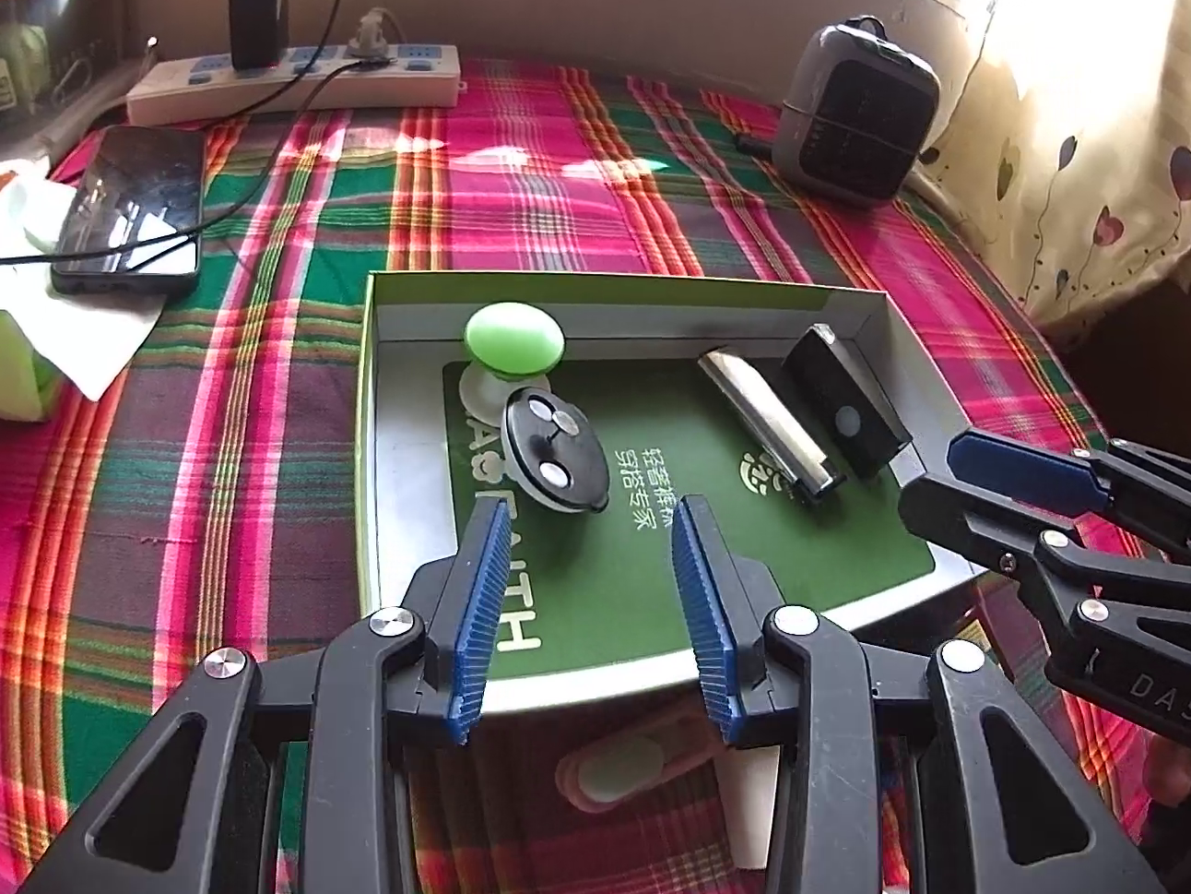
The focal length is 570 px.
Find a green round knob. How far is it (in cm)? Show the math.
Location: (515, 339)
Edges: (463, 340), (565, 340)
Size in pixels = 565 - 463 = 102 px
Physical size: about 3.4 cm
Depth = focal length * physical size / size in pixels = 570 * 3.4 / 102 = 19.0 cm
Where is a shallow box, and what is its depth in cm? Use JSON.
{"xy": [402, 469], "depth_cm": 18.0}
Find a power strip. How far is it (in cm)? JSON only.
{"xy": [294, 86], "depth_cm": 31.8}
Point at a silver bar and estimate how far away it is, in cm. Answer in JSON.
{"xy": [764, 427], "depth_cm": 21.6}
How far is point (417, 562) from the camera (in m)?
0.160
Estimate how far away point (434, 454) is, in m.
0.187
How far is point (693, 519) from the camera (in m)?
0.108
